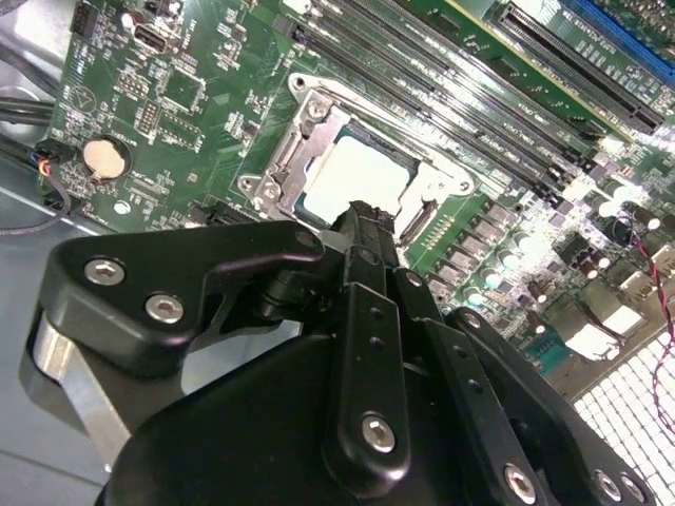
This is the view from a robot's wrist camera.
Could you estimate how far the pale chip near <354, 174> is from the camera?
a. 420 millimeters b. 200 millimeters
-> b
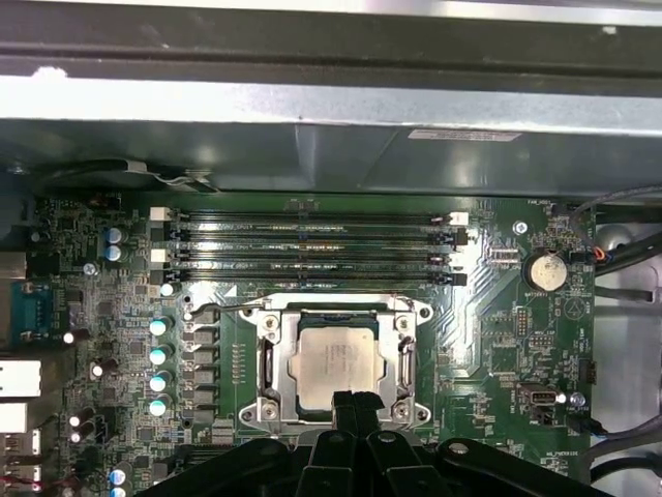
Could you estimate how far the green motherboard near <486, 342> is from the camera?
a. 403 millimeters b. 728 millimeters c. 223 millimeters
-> c
